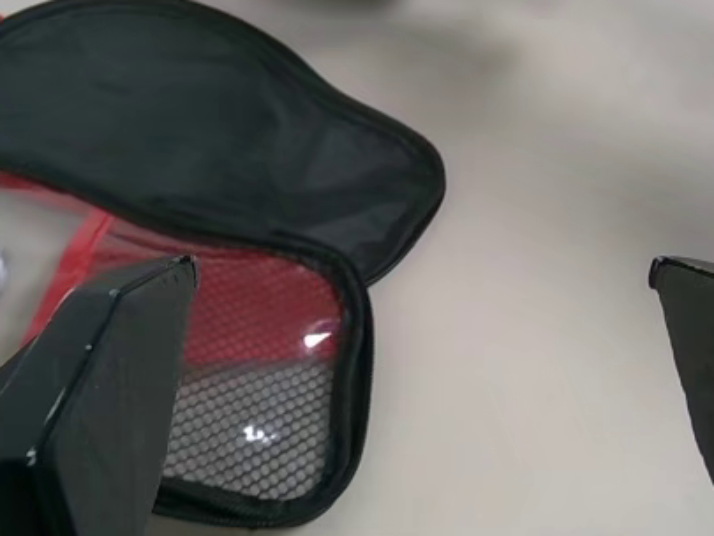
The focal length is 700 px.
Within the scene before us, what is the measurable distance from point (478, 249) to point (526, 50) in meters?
0.180

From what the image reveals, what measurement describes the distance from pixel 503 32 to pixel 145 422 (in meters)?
0.423

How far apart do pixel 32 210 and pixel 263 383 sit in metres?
0.137

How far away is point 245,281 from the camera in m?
0.283

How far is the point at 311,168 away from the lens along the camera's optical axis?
342mm

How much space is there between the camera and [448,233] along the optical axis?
329mm

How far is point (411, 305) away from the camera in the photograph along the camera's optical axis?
0.299m

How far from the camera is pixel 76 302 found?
7.6 centimetres

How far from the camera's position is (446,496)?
0.245 metres

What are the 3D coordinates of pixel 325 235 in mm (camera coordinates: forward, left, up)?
(313, 14, 15)

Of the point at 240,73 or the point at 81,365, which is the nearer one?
the point at 81,365

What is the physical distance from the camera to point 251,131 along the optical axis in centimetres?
35.7

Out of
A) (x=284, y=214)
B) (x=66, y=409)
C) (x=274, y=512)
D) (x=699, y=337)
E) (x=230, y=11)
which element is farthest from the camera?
(x=230, y=11)

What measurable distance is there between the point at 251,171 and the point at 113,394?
10.65 inches

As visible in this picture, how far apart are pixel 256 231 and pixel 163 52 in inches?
6.24

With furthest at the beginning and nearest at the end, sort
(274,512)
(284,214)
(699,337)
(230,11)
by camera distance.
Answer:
1. (230,11)
2. (284,214)
3. (274,512)
4. (699,337)

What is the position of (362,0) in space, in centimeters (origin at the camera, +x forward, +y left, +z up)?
(46.2, -0.4, 18.2)

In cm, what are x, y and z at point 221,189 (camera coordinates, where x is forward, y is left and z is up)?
(32.3, 6.3, 3.7)

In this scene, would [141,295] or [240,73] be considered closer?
[141,295]

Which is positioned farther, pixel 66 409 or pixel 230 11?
pixel 230 11

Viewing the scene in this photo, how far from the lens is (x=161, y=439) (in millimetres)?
87

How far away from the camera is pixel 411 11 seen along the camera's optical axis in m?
0.456

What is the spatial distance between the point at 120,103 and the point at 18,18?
3.91 inches
